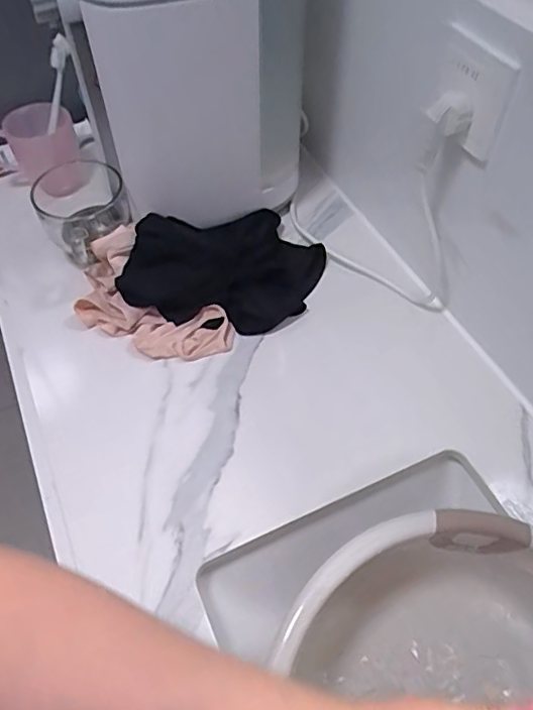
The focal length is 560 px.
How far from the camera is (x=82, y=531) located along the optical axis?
0.512 metres

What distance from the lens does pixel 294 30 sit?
588mm

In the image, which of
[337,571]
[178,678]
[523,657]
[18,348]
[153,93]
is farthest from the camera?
[18,348]

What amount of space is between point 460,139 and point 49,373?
0.491 m

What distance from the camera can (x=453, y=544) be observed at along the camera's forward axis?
0.471 meters

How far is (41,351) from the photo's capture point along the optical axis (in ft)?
2.118

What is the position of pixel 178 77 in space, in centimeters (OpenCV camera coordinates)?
(-8.9, -28.0, 56.5)

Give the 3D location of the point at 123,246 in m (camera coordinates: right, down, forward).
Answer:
(-0.160, -0.121, 0.627)

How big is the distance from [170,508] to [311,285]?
313 mm

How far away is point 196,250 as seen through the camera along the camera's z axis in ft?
2.134

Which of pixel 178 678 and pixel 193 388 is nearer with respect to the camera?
pixel 178 678

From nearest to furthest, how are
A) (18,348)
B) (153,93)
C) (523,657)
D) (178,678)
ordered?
1. (178,678)
2. (523,657)
3. (153,93)
4. (18,348)

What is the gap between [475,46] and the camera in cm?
46.7

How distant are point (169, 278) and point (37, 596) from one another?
404 millimetres

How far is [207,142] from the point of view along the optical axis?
640mm

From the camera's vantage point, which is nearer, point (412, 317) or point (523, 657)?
point (523, 657)

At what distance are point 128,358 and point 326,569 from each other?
32.9 centimetres

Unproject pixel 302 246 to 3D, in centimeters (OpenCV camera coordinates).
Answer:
(4.6, -13.8, 71.6)

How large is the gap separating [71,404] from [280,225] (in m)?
0.347

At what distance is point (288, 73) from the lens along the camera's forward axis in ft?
2.039

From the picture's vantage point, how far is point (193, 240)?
66.9cm

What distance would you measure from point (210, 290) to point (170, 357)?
0.290 feet

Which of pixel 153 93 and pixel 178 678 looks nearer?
pixel 178 678
